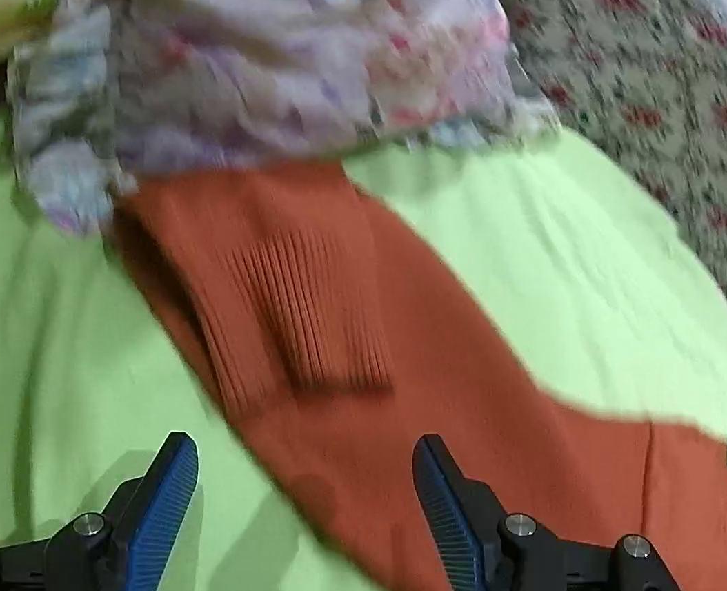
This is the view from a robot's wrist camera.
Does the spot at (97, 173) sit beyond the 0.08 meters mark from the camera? Yep.
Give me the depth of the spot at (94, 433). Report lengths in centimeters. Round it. About 12 centimeters.
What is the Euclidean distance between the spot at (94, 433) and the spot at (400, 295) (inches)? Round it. ~6 inches
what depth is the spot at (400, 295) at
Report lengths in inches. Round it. About 8 inches from the camera.
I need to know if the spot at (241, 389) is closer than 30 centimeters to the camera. Yep.
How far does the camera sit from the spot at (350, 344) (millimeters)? The spot at (350, 344) sits about 177 millimeters away.
